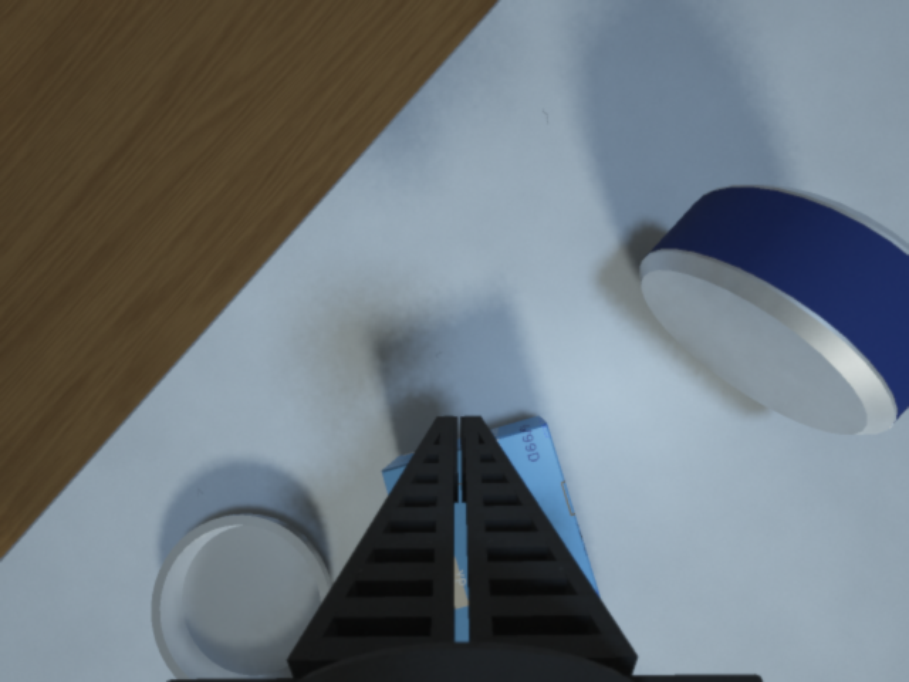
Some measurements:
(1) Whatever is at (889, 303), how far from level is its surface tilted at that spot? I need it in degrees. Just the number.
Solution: 9
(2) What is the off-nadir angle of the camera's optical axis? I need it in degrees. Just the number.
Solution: 6
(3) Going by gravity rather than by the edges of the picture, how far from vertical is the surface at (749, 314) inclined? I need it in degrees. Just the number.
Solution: 0
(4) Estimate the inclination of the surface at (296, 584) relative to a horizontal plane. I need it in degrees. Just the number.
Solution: 0
